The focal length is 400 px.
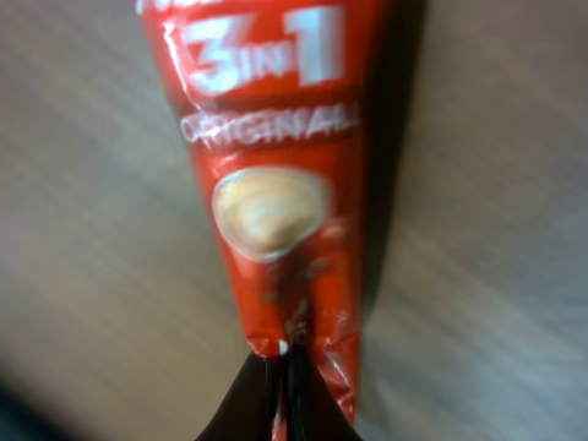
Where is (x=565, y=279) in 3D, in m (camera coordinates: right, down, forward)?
(0.047, 0.010, 0.070)

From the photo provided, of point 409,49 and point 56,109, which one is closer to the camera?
point 409,49

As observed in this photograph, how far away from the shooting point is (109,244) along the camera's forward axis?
0.377ft

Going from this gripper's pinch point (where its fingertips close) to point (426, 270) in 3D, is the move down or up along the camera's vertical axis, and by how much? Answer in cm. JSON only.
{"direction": "up", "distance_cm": 2.5}

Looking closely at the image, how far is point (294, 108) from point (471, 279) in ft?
0.154

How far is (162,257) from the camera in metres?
0.109

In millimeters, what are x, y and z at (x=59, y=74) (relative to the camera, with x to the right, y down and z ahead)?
(-54, -34, 89)

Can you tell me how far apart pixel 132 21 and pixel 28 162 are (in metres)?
0.060

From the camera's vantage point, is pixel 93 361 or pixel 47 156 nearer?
pixel 47 156

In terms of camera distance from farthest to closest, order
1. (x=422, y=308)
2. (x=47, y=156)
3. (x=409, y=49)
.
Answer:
(x=47, y=156) > (x=422, y=308) > (x=409, y=49)

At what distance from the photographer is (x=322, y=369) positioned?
0.298ft

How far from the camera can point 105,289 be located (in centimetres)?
12.8

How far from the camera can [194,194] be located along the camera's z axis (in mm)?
92

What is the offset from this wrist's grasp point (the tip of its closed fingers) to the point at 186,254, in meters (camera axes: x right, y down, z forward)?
(-0.025, -0.026, 0.009)

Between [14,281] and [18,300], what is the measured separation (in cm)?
1.2

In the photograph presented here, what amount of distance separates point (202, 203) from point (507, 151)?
0.063m

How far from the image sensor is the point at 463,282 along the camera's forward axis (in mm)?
78

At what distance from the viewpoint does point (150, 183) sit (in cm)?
9.6

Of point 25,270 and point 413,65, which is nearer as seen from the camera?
point 413,65

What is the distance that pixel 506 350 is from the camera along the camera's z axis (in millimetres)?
82

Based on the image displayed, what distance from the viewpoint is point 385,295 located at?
87 mm

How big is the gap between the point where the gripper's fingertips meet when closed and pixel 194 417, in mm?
77

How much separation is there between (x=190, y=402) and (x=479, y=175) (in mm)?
129

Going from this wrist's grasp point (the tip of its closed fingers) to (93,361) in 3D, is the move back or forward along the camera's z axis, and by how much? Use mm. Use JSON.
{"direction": "forward", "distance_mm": 65}

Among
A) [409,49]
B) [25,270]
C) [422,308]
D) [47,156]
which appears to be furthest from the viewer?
[25,270]

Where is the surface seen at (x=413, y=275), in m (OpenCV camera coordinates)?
(0.024, 0.011, 0.082)
